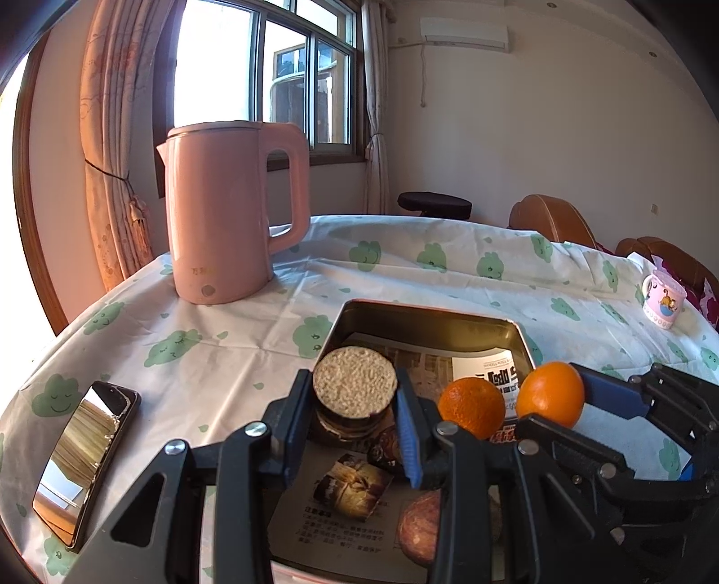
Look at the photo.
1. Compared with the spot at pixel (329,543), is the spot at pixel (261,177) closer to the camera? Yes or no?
no
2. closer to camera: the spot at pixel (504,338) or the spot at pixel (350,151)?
It looks like the spot at pixel (504,338) is nearer.
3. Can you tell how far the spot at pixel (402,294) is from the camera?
It's 31.7 cm away.
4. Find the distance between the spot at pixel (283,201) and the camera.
It's 139.1 cm away.
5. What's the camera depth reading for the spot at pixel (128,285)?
The spot at pixel (128,285) sits about 28.8 cm away.
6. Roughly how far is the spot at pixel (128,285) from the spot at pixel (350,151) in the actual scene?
That's roughly 212.5 cm.
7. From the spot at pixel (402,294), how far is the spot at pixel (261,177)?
The distance is about 21.8 cm.
